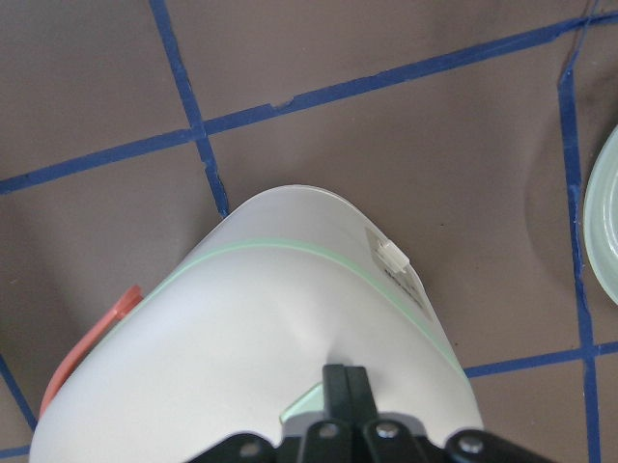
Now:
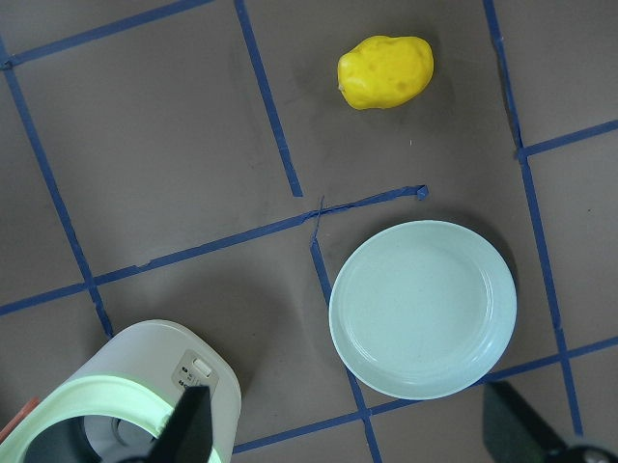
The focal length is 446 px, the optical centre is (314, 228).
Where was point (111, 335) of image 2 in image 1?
[227, 210]
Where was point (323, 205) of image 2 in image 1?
[595, 9]
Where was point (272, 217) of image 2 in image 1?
[504, 26]
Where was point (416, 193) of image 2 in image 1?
out of view
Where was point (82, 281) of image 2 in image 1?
[187, 126]
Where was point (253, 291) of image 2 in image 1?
[451, 155]
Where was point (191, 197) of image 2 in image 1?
out of view
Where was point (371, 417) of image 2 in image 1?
[598, 357]
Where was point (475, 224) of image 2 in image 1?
out of view
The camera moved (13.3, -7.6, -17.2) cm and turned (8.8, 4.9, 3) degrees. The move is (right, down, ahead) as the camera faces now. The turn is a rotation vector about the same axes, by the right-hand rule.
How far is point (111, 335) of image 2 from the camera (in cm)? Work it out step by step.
Same point in image 1: (227, 210)
Lens distortion: small
Without the rotation = (227, 210) rotated by (-8.8, -4.9, -3) degrees = (187, 285)
Shift in x = 187 − 111 = 76 px
Pixels from centre = 187 − 314 = -127 px
Depth = (focal length × move right − pixels from centre × move ahead) / shift = (446 × 13.3 − (-127) × (-17.2)) / 76 = (5931.8 − 2184.4) / 76 = 3747.4 / 76 = 49.3 cm
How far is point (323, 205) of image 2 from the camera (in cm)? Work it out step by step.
Same point in image 1: (595, 9)
Lens distortion: small
Without the rotation = (595, 9) rotated by (-8.8, -4.9, -3) degrees = (521, 85)
Shift in x = 521 − 323 = 198 px
Pixels from centre = 521 − 314 = 207 px
Depth = (focal length × move right − pixels from centre × move ahead) / shift = (446 × 13.3 − 207 × (-17.2)) / 198 = (5931.8 − (-3560.4)) / 198 = 9492.2 / 198 = 47.9 cm
